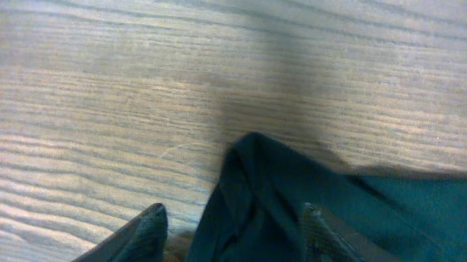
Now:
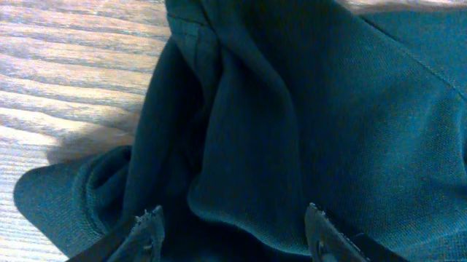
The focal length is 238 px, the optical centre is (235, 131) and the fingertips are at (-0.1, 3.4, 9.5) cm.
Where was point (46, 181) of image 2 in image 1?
out of view
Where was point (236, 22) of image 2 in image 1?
[267, 184]
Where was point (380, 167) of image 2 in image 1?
out of view
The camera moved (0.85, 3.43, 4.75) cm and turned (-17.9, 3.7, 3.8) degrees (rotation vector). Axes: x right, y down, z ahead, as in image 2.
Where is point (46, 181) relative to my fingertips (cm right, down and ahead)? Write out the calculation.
In image 1: out of view, so can't triangulate
Depth ~ 11.5 cm
Right of the camera ~ -9.3 cm
Down from the camera ~ 2.5 cm
Offset = (right, down, depth) - fingertips = (-9.3, 2.5, 11.5) - (-0.1, 3.4, 9.5) = (-9.2, -0.9, 2.0) cm
Would the fingertips close on that exact spot? no
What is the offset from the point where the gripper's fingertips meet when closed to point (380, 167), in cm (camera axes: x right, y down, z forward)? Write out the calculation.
In image 1: out of view, so can't triangulate
Depth ~ 12.9 cm
Right of the camera = (x - centre x) * depth / focal length = (380 - 235) * 12.9 / 238 = 7.9 cm
Down from the camera = (y - centre y) * depth / focal length = (167 - 131) * 12.9 / 238 = 2.0 cm
Offset = (right, down, depth) - fingertips = (7.9, 2.0, 12.9) - (-0.1, 3.4, 9.5) = (8.0, -1.4, 3.4) cm
Would the fingertips close on that exact spot? no
